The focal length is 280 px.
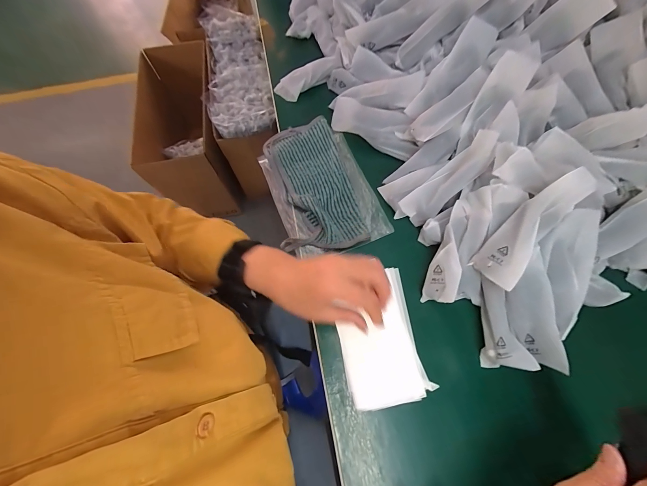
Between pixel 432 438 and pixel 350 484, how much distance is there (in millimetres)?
179

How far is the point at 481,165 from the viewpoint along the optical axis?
0.374 m

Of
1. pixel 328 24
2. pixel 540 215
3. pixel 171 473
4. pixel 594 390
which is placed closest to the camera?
pixel 171 473

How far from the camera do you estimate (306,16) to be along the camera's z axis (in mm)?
541

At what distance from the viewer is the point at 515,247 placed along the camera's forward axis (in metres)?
0.331

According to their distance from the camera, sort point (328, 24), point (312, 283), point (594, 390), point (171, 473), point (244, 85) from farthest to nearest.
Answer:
point (244, 85), point (328, 24), point (594, 390), point (312, 283), point (171, 473)

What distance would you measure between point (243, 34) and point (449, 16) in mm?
857

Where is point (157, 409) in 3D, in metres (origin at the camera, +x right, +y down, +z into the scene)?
(-0.100, 0.100, 0.169)

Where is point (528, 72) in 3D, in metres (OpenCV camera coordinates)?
(0.266, -0.220, 0.362)

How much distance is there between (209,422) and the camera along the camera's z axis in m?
0.188

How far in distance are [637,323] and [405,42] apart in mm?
532

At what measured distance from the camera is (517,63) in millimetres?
361

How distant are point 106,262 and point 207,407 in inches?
4.87

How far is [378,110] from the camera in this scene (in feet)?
1.458

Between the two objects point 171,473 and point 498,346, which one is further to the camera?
point 498,346

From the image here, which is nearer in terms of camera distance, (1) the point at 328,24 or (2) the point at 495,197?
(2) the point at 495,197

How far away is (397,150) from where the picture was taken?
45.0 cm

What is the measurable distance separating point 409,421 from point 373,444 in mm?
156

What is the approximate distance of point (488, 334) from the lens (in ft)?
1.153

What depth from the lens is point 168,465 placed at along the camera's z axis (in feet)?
0.526

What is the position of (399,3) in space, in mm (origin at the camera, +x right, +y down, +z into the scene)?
(124, -388, 455)

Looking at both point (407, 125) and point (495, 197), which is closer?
point (495, 197)

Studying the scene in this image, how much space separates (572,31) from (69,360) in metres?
0.620
